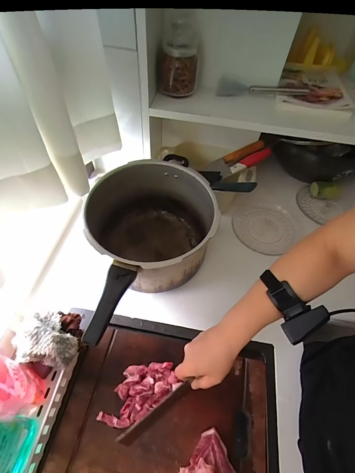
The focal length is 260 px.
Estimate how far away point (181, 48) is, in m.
0.538
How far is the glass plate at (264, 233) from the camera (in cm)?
75.0
